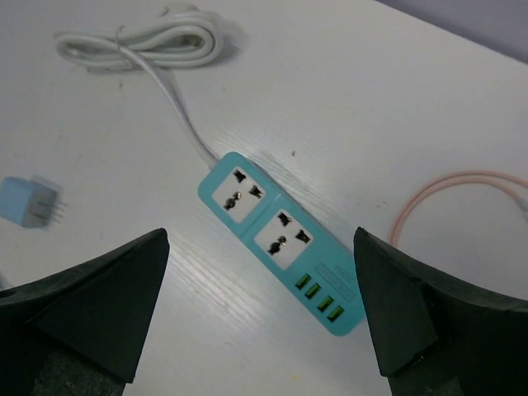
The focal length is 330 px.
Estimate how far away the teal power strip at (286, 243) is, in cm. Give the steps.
Real span ≈ 4.9 cm
Opposite edges: (265, 265), (313, 217)
Span in pixels = sqrt((313 - 265)^2 + (265 - 217)^2) = 68 px
Distance from the camera = focal length * real span / span in pixels = 330 * 4.9 / 68 = 23.8 cm
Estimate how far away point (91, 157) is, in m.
0.330
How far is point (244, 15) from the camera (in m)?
0.294
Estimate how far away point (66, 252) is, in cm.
32.8
